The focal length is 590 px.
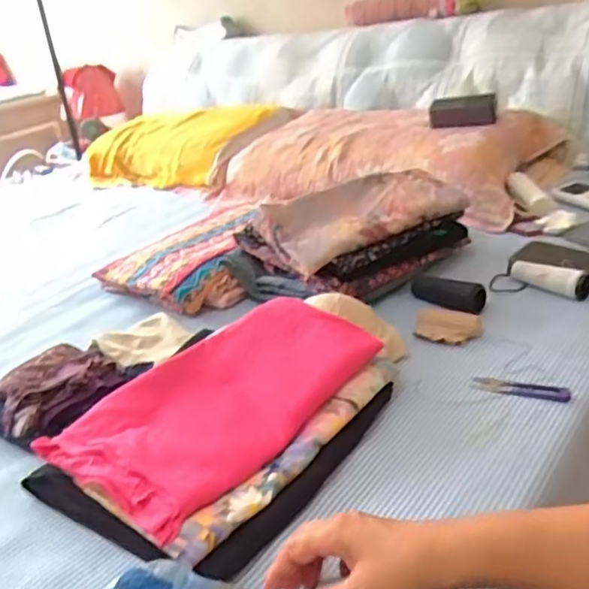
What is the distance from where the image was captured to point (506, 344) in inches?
28.66

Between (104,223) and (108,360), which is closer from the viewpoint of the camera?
(108,360)

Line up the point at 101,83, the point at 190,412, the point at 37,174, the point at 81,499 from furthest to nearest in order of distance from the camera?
the point at 101,83 → the point at 37,174 → the point at 190,412 → the point at 81,499

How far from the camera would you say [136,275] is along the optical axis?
0.947m

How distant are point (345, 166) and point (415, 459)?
2.439 ft

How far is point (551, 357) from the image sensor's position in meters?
0.692

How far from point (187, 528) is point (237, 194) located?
39.91 inches

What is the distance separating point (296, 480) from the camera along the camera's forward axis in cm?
55.0

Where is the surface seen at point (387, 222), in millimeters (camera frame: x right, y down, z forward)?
(134, -104, 857)

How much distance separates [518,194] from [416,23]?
611mm

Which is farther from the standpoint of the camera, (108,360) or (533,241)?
(533,241)

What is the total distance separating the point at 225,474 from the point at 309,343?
18.5 centimetres

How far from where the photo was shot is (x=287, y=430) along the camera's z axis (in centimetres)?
59.4

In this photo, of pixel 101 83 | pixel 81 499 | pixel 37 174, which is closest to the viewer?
pixel 81 499

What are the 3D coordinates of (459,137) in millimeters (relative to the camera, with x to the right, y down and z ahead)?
(313, -297, 1126)

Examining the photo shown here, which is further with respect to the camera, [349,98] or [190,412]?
[349,98]

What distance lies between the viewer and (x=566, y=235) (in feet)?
3.160

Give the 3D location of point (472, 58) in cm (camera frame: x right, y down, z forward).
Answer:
(40.6, -53.6, 135.1)

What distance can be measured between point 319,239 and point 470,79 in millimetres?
806

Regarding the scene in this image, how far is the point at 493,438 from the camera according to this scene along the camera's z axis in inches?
24.04

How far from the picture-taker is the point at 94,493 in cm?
54.1

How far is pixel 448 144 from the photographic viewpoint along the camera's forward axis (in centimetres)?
112.3

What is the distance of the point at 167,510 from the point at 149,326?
38.6 centimetres
